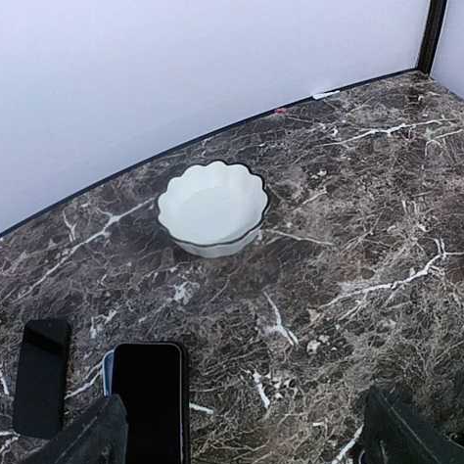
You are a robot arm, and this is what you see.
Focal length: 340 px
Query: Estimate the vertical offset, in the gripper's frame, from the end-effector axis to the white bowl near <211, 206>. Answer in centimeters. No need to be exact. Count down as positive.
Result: 6
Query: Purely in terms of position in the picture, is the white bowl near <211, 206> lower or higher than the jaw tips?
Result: higher
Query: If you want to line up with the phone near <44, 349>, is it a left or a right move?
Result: left
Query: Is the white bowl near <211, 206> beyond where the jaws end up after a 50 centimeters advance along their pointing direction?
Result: no
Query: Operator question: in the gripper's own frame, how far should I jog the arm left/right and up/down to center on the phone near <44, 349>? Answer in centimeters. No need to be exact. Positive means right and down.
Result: (-24, 18)
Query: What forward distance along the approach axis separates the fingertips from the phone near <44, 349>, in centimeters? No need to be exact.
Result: 19
